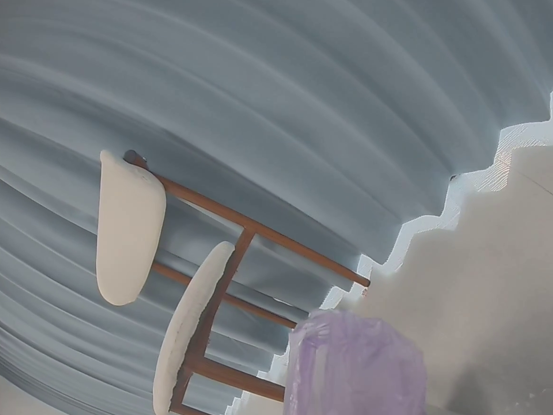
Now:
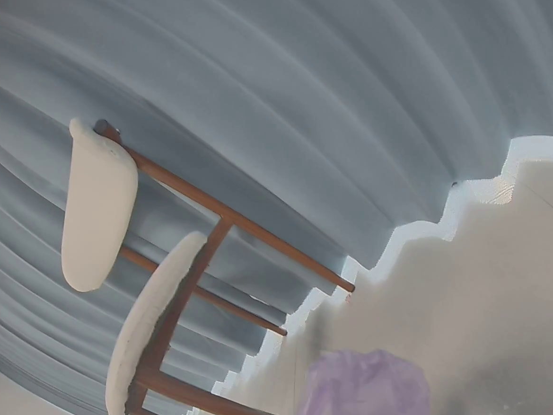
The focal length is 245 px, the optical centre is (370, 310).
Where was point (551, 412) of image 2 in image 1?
out of view
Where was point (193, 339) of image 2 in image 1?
[223, 342]
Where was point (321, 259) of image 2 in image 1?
[337, 259]
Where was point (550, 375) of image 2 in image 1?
[550, 339]
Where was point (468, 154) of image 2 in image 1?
[460, 149]
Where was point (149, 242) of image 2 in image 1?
[179, 256]
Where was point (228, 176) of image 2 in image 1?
[247, 191]
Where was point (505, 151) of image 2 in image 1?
[496, 141]
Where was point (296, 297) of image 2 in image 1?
[317, 296]
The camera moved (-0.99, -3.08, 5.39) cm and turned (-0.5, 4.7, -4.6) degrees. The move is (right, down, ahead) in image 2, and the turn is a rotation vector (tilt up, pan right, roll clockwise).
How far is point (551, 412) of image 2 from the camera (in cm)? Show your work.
In image 1: out of view, so can't triangulate
Depth ≈ 27.8 cm
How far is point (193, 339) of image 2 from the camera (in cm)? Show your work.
In image 1: (223, 342)
Lens distortion: too large to triangulate
Depth ≈ 80.9 cm
